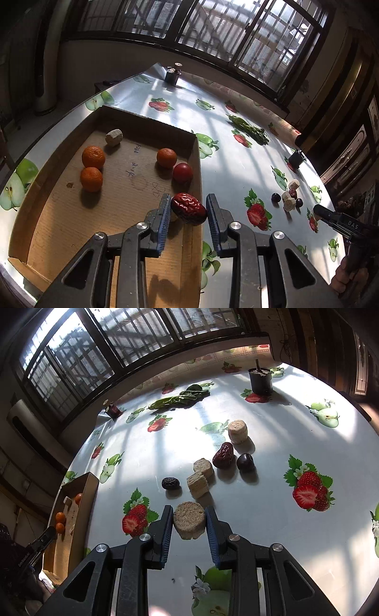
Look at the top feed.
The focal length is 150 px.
Along the camera's viewing axis, the spot at pixel 113,201 is 16.4 centimetres out.
Along the camera's viewing axis, the cardboard tray at pixel 198,163 is 22.8 centimetres out.
Along the camera's viewing axis, the wrinkled red date at pixel 188,211 is 11.1 centimetres out.
Along the camera's viewing axis, the red fruit at pixel 182,173 is 21.8 centimetres out.
Along the camera's viewing axis, the spot at pixel 107,263 is 5.5 centimetres out.
Along the camera's viewing axis, the spot at pixel 97,166 is 16.9 centimetres out.
The spot at pixel 99,238 sits 6.2 centimetres from the camera.
